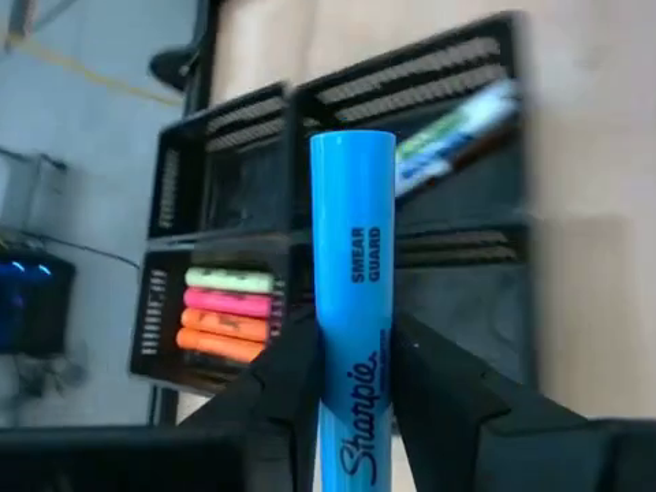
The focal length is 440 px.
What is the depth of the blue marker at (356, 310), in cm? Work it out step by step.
Actual span: about 1.6 cm
Opposite edges: (316, 310), (392, 310)
Span in the image = 392 - 316 = 76 px
Depth = focal length * actual span / span in the image = 440 * 1.6 / 76 = 9.3 cm
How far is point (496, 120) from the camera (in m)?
0.262
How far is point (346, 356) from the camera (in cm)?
8.9
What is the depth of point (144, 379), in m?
0.359
